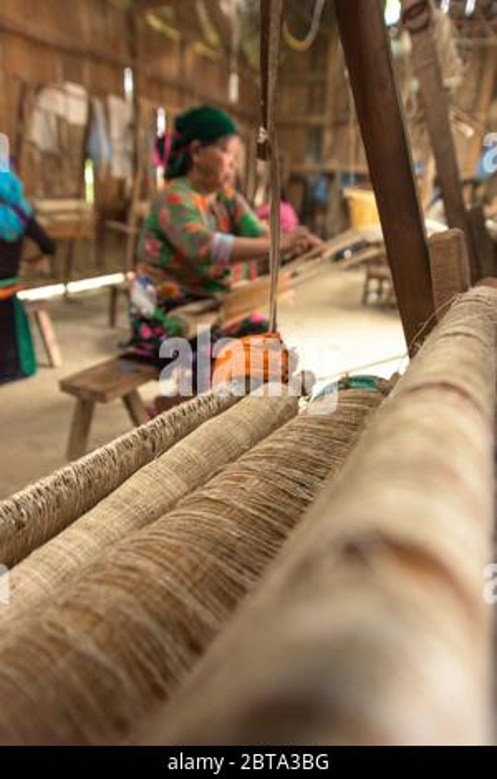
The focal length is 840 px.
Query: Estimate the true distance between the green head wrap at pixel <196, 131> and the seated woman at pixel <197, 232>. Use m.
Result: 0.30 m.
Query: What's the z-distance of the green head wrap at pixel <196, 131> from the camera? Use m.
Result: 2.48 m.
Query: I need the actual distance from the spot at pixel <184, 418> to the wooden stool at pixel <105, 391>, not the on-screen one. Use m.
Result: 1.01 m.
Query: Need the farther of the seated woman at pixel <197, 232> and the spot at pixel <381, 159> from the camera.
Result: The seated woman at pixel <197, 232>.
